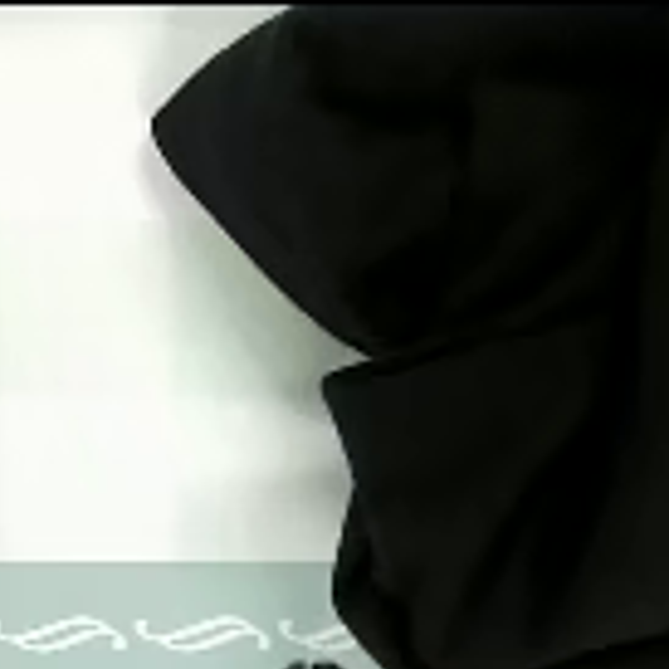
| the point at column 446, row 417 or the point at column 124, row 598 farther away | point at column 124, row 598 |
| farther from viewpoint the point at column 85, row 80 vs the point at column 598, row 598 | point at column 85, row 80 |
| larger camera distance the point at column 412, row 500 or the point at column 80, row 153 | point at column 80, row 153 |
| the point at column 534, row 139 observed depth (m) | 0.225 |
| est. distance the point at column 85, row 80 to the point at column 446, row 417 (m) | 0.110 |
